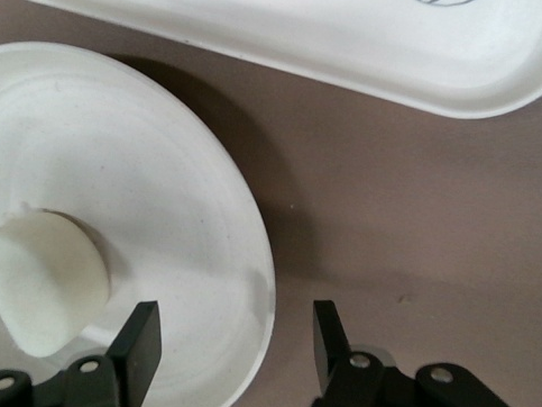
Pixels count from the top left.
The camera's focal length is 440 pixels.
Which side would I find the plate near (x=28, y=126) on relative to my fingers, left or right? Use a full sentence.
Aligning the TCP with the plate near (x=28, y=126) requires a shift to the left.
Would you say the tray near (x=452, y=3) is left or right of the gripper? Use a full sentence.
With the gripper as reference, the tray near (x=452, y=3) sits to the right.
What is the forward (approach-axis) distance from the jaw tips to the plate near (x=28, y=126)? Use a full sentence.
The fingertips would draw even with the plate near (x=28, y=126) after a forward move of 5 centimeters.
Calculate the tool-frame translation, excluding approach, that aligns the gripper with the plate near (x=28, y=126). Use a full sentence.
In the tool frame, pointing the fingers straight at the plate near (x=28, y=126) calls for a shift of 10 centimeters left and 7 centimeters up.
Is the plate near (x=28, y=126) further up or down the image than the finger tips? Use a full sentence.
In the image, the plate near (x=28, y=126) appears further up.
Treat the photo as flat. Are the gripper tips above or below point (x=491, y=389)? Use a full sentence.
The gripper tips appear above point (x=491, y=389) in the photo.
